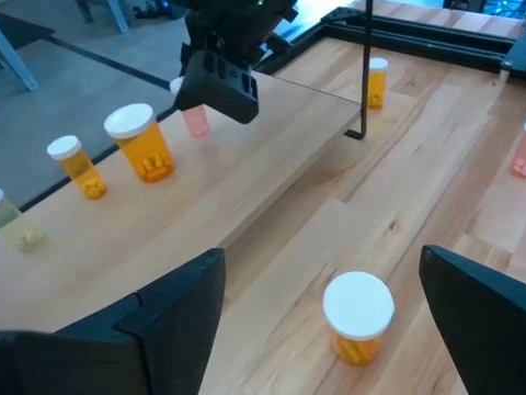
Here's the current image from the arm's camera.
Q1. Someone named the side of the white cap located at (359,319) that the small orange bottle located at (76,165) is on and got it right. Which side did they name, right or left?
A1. left

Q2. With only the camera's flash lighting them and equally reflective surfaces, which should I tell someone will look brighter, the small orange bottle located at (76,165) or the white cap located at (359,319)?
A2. the white cap

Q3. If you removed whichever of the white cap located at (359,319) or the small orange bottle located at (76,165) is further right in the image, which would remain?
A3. the small orange bottle

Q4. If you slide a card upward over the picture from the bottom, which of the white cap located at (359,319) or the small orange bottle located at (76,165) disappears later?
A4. the small orange bottle

